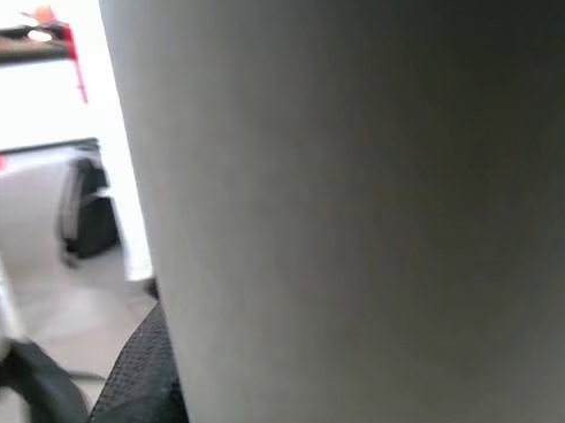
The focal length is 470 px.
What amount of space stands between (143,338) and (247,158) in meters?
0.04

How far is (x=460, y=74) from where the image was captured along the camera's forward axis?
3.9 centimetres

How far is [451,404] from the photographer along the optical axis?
5.5 centimetres

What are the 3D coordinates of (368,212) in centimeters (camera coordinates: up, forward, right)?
(0.0, 4.5, 0.8)

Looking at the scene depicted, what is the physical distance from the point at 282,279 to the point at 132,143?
2.4 centimetres

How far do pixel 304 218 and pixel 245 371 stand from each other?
0.02 meters

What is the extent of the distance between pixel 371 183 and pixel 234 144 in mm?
14

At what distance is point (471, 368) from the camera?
2.04 inches

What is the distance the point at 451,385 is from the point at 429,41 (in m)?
0.04

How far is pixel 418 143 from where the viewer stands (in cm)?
4.2

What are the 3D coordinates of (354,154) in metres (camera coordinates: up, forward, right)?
(0.005, 0.043, 0.007)

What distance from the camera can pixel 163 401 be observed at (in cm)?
6.8

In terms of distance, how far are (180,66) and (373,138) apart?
2.0 centimetres

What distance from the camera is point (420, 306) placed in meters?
0.05

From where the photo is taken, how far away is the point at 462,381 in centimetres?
5.3

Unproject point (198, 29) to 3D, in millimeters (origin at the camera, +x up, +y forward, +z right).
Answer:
(17, 43, -8)

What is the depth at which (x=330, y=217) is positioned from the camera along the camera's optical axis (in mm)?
46

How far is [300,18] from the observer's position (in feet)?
0.13
